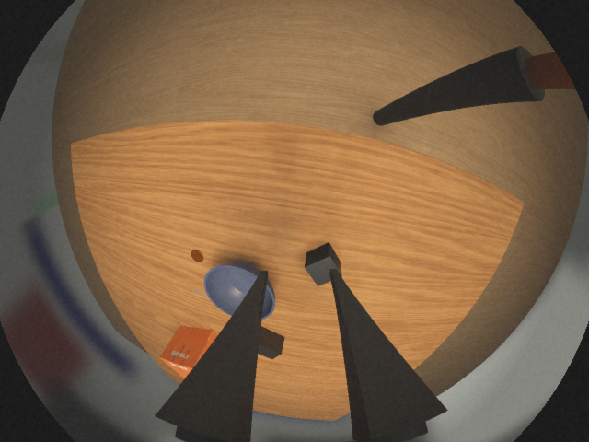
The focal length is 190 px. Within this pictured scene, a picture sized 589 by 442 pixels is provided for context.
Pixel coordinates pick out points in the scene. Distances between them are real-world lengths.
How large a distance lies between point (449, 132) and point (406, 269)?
116.5 cm

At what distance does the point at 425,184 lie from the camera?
17.4 centimetres

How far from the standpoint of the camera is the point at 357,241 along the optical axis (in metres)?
0.209

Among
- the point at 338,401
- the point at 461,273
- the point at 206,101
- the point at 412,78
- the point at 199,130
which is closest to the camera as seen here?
the point at 199,130

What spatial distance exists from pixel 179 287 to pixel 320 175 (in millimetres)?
299

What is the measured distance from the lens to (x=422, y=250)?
0.202m

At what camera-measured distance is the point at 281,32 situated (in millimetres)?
734

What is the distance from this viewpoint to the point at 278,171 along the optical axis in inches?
7.53

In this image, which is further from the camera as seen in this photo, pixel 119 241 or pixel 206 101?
pixel 206 101

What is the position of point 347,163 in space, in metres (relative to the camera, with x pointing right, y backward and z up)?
(0.052, -0.179, 0.056)

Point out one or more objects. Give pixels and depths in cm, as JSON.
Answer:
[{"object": "box", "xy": [187, 348], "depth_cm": 27.6}, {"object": "coin", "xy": [197, 255], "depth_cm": 24.6}, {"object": "block", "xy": [270, 343], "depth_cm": 26.8}, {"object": "bowl", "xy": [235, 286], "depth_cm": 25.5}, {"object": "cube", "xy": [322, 263], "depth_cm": 19.1}]

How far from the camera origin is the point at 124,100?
94.8 centimetres

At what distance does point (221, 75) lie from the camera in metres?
0.872

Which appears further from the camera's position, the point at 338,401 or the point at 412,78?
the point at 412,78

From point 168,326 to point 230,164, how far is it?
0.438 meters

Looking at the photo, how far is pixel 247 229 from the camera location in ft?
0.726

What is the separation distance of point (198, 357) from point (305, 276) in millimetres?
254

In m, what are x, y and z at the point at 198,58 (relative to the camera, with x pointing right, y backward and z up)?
(-0.619, -0.823, 1.046)
